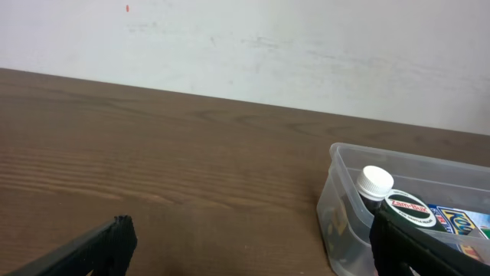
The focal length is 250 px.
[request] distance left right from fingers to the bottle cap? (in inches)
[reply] right: 4.8 inches
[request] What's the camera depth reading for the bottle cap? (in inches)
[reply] 9.1 inches
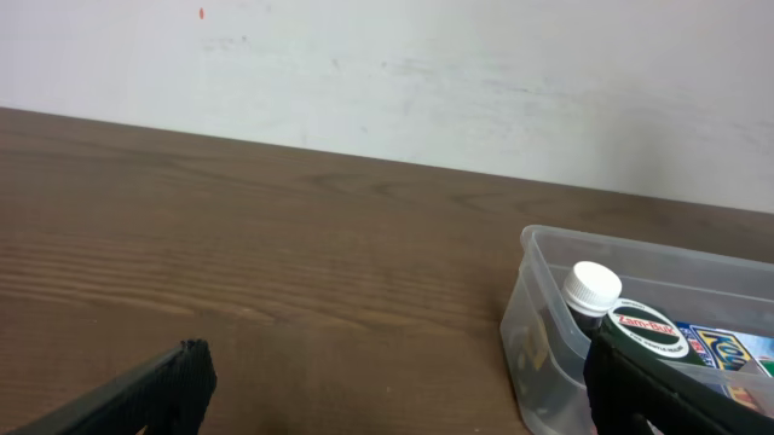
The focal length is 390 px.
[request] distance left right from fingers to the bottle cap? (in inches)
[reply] right: 4.8 inches
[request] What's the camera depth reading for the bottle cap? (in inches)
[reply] 9.1 inches
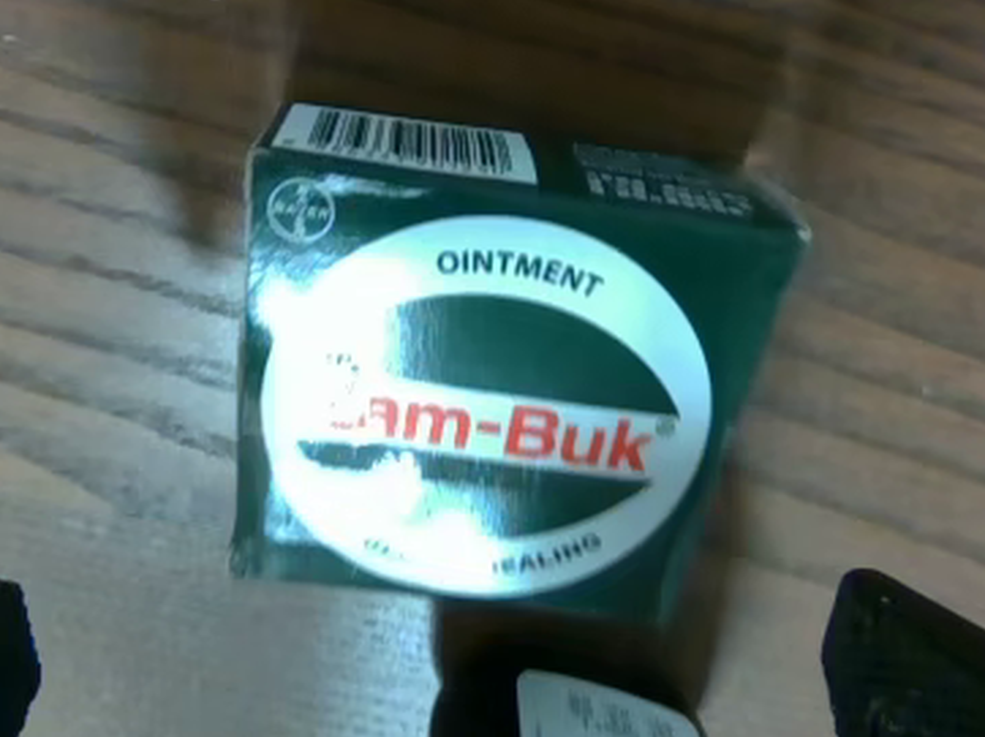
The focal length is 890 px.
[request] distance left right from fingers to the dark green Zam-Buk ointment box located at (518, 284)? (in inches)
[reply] right: 0.5 inches
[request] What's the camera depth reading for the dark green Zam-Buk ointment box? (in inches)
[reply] 3.9 inches
